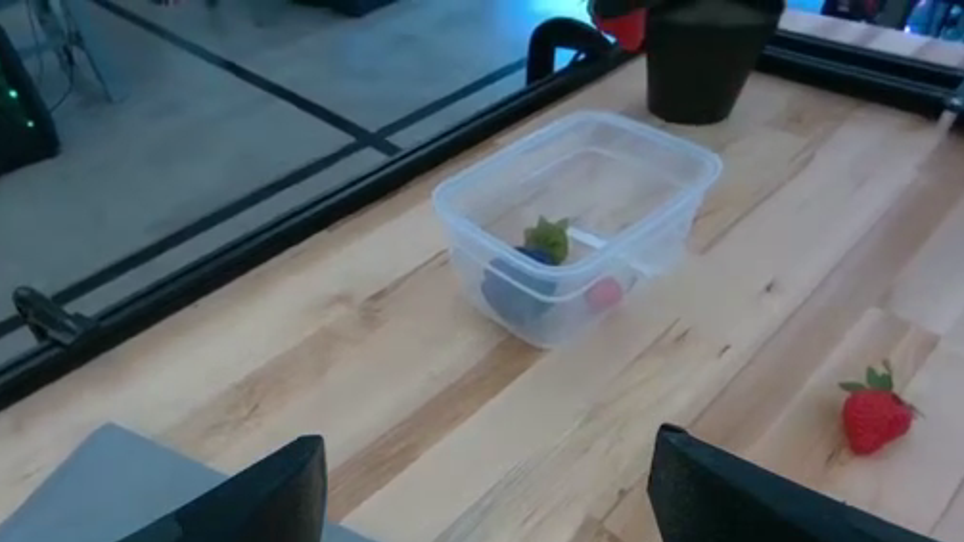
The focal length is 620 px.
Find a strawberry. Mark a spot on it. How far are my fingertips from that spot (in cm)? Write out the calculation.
Where the fingertips would meet: pixel (483, 459), depth ≈ 11.0 cm
Strawberry: pixel (876, 414), depth ≈ 33.5 cm
Forward = object depth − fingertip depth = 33.5 − 11.0 = 22.5 cm
Right of the fingertips ≈ 23.6 cm
Down from the fingertips ≈ 1.6 cm
Total distance = √(forward² + right² + down²) = √(22.5² + 23.6² + 1.6²) = 32.6 cm
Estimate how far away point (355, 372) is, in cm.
41.1
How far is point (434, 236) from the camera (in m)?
0.506
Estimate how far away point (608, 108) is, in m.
0.634
